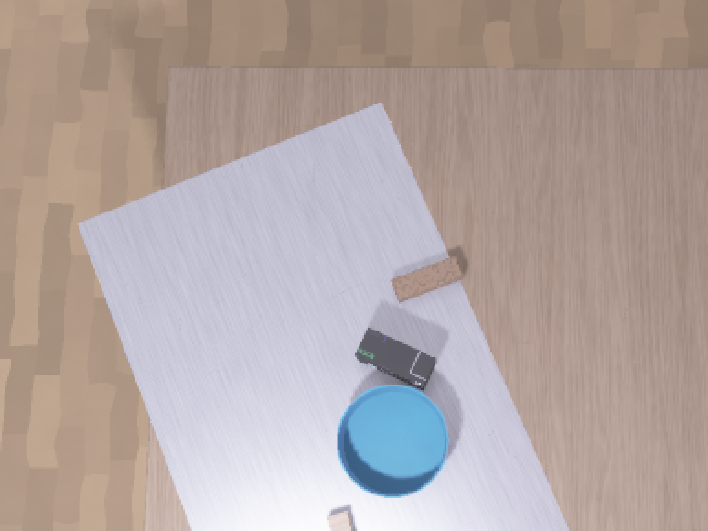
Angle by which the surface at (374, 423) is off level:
0°
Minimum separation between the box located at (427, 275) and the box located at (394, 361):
4 cm
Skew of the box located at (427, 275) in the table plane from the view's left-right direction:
20°
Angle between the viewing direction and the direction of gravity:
13°
